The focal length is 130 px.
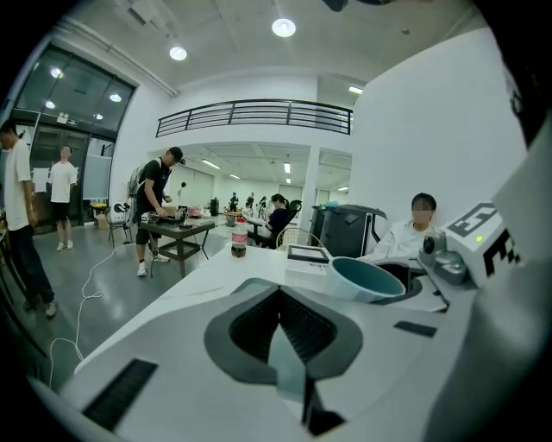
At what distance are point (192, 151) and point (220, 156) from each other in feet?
3.114

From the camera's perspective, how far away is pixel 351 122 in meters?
2.504

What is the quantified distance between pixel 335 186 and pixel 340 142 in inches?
107.94

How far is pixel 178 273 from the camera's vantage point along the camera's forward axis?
1.368 metres

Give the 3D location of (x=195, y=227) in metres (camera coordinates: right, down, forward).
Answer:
(-0.800, 0.052, 1.165)

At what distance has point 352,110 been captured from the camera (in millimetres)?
2369

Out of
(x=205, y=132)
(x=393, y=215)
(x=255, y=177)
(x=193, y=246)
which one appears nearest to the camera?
(x=393, y=215)

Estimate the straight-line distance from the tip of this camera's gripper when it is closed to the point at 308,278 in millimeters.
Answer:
286

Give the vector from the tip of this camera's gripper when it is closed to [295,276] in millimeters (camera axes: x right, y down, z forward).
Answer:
(48, 107, 253)

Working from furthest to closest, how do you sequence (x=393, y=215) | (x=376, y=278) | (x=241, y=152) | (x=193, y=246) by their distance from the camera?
(x=241, y=152)
(x=193, y=246)
(x=393, y=215)
(x=376, y=278)

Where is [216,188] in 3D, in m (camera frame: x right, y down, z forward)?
(-2.864, -1.599, 5.761)

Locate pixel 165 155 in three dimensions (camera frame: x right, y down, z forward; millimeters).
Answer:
(-1351, -809, 1194)

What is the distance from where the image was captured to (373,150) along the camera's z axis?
1.643m

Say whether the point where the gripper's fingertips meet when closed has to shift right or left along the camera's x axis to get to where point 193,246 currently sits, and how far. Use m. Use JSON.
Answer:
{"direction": "left", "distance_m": 1.023}

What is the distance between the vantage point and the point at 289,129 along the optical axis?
2.540 m

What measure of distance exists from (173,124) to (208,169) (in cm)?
241.5

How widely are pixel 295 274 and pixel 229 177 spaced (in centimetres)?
617.6

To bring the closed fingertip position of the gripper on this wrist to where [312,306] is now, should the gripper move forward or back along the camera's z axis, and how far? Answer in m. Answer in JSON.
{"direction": "back", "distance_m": 0.033}

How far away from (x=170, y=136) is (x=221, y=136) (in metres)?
2.050

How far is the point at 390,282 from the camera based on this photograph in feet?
0.356

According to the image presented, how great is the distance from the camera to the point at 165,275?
123.5cm

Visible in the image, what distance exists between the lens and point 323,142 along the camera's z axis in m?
2.484

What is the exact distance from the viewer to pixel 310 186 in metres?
2.753

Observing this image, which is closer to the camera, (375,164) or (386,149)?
(386,149)

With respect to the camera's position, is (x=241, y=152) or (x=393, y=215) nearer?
(x=393, y=215)

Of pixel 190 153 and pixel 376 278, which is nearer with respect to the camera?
pixel 376 278

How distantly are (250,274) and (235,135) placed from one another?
3348 mm
